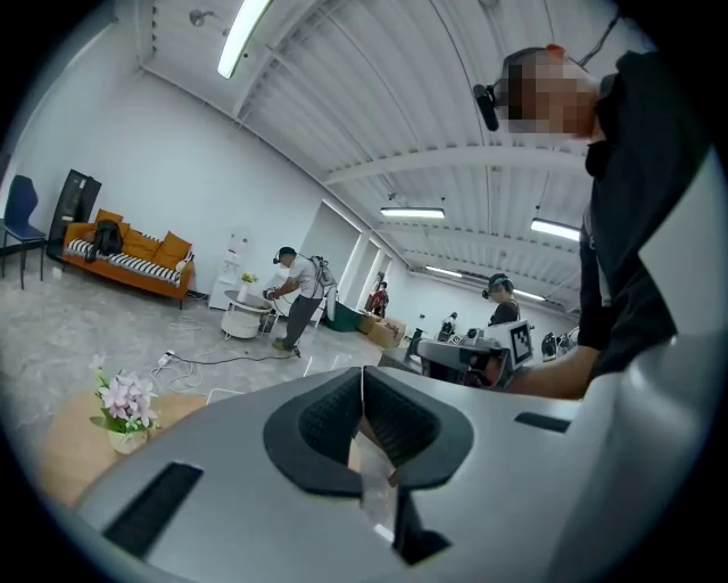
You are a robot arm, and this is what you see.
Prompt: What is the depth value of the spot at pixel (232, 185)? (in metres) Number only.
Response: 2.054

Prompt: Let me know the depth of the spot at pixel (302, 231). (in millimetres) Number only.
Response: 3226

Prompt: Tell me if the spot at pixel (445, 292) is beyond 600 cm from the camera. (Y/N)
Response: N.

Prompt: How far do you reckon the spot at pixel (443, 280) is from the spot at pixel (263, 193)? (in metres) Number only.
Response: 4.854

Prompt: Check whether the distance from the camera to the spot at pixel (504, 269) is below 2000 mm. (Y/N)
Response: N.

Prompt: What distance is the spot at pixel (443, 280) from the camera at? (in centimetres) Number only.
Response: 472.5

